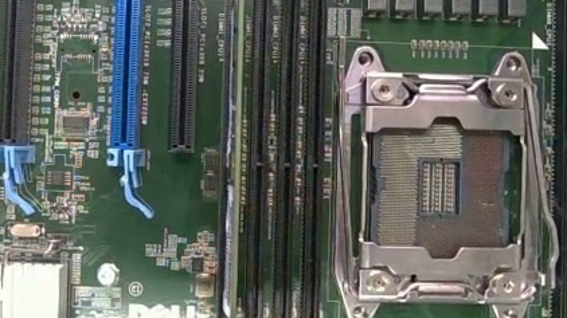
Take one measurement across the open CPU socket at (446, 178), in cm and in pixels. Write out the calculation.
Real size ≈ 8.3 cm
Endpoints: (445, 302), (447, 75)
Size in pixels = √((447 − 445)² + (302 − 75)²) = 227 px
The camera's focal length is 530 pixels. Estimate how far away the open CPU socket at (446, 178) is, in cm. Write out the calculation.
Depth = focal length × real size / size in pixels = 530 × 8.3 / 227 = 19.4 cm
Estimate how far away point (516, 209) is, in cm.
19.5
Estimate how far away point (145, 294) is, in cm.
19.4
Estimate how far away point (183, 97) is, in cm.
19.4
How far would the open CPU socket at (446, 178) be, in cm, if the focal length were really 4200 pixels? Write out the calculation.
Depth = focal length × real size / size in pixels = 4200 × 8.3 / 227 = 153.6 cm
